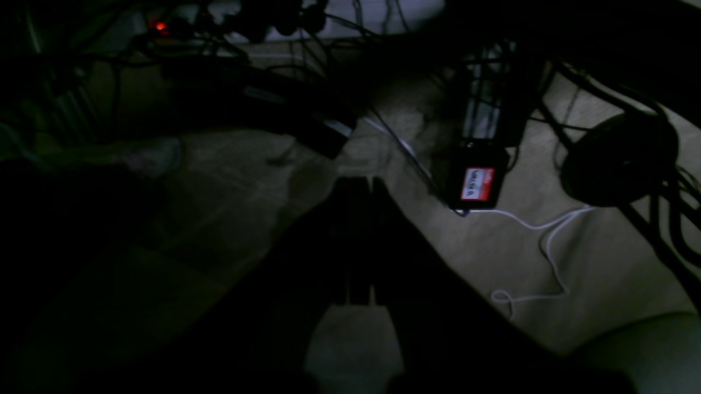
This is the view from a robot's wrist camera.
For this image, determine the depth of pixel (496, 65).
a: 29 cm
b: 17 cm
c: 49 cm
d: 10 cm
c
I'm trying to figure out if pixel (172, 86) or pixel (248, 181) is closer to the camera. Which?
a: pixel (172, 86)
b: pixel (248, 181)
a
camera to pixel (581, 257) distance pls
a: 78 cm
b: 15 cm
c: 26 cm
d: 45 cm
a
